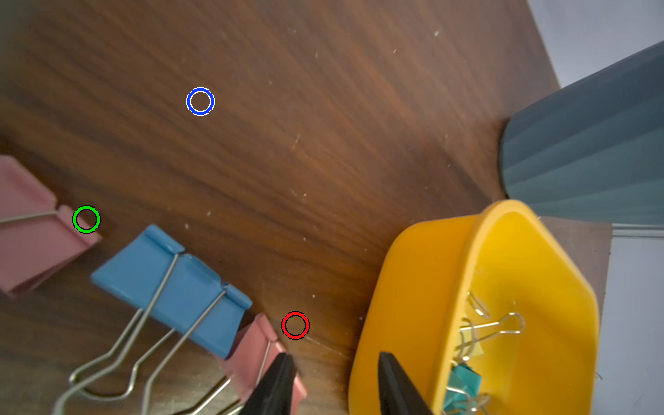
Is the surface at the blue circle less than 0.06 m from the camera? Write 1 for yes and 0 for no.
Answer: 0
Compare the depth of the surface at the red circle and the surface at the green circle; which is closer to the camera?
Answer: The surface at the green circle
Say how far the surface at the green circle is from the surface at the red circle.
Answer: Approx. 0.099 m
